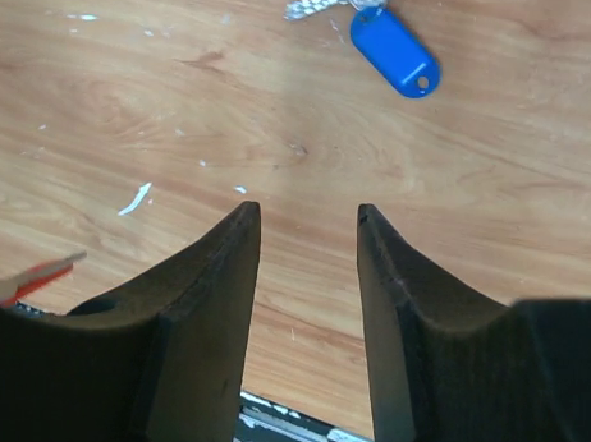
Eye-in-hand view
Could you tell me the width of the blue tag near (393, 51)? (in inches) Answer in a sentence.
The blue tag near (393, 51) has a width of 0.8 in.

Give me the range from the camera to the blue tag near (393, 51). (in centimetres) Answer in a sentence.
The camera sees the blue tag near (393, 51) at a depth of 22.2 cm.

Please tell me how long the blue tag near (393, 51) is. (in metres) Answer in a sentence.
In the real world, the longest dimension of the blue tag near (393, 51) is about 0.048 m.

